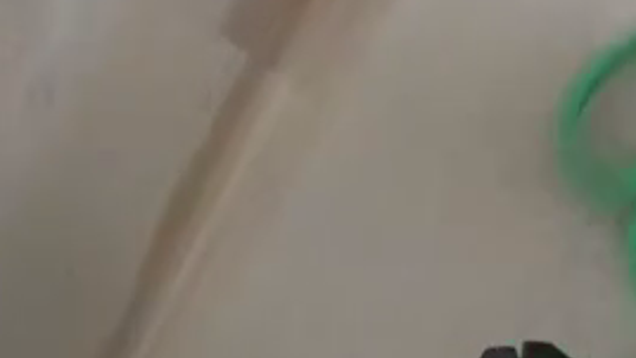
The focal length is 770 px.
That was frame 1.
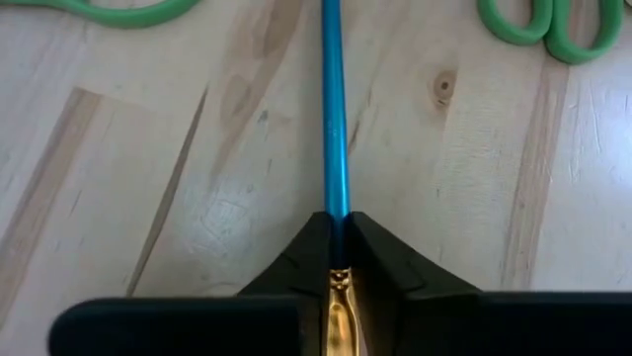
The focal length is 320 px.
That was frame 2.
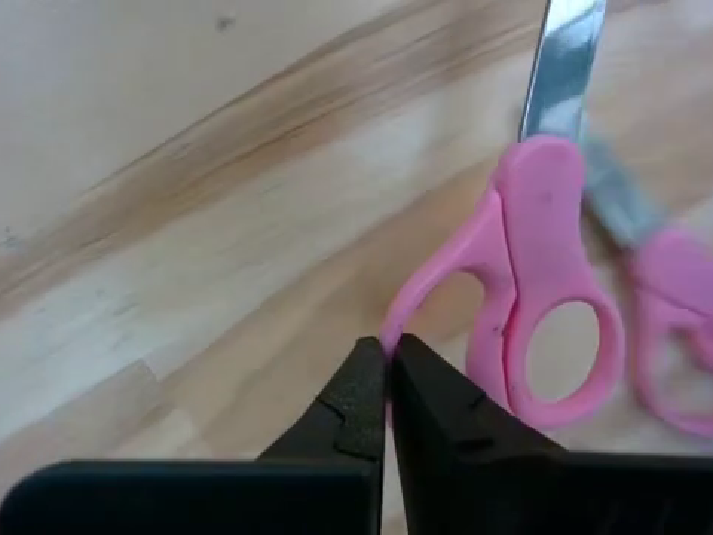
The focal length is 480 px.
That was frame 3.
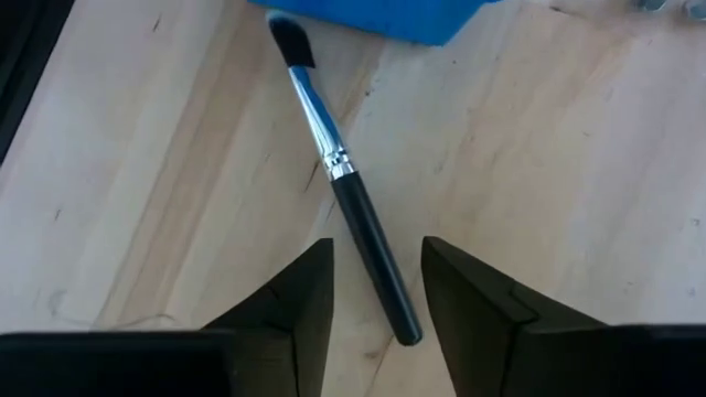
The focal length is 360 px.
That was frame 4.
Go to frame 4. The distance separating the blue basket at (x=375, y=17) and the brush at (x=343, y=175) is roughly 60 mm.
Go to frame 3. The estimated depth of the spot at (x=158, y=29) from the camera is 108 mm.
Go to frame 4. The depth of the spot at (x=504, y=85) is 140 mm.
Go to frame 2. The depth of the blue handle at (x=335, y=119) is 97 mm.
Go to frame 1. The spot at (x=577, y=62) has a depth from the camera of 139 mm.
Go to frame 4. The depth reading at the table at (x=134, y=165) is 151 mm.
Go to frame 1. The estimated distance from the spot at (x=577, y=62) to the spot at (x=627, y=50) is 10 mm.
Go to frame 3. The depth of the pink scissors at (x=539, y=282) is 116 mm.
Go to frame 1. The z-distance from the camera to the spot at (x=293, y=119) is 146 mm.
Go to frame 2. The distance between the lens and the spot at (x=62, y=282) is 89 mm.
